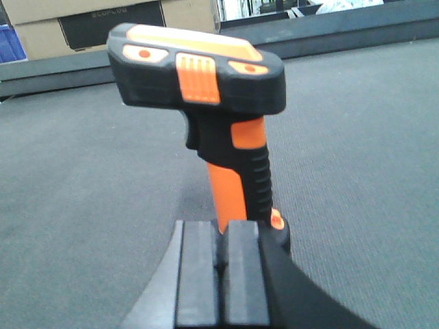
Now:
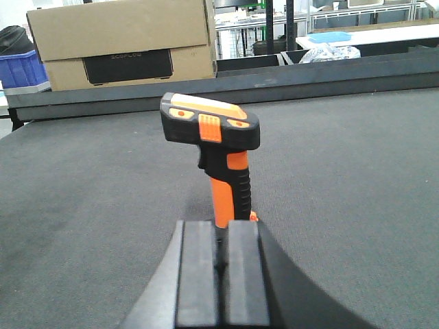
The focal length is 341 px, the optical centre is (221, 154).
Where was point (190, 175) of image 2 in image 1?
[187, 154]
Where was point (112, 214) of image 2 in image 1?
[81, 213]
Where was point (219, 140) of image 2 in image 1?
[216, 100]
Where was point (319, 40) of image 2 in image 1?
out of view
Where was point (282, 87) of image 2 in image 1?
[298, 40]
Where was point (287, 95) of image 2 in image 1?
[304, 50]
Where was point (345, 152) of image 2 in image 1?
[391, 115]
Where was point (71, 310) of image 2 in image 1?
out of view
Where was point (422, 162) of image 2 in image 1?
out of view
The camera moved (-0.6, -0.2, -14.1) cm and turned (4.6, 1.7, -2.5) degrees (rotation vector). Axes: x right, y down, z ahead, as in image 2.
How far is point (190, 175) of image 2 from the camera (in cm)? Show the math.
Match in image 1: (187, 154)
Lens distortion: small
Without the rotation = (187, 154) rotated by (-4.6, -1.7, 2.5) degrees = (176, 180)
Parallax in x = 176 - 190 = -14 px
Pixels from centre = 176 - 221 = -45 px
Depth = (focal length · move right - pixels from centre · move ahead) / parallax = (341 · (-0.6) - (-45) · (-14.1)) / (-14) = (-204.6 - 634.5) / (-14) = -839.1 / (-14) = 59.9 cm
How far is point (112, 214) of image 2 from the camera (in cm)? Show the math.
Match in image 1: (81, 213)
Lens distortion: small
Without the rotation = (81, 213) rotated by (-4.6, -1.7, 2.5) degrees = (63, 236)
Parallax in x = 63 - 112 = -49 px
Pixels from centre = 63 - 221 = -158 px
Depth = (focal length · move right - pixels from centre · move ahead) / parallax = (341 · (-0.6) - (-158) · (-14.1)) / (-49) = (-204.6 - 2227.8) / (-49) = -2432.4 / (-49) = 49.6 cm
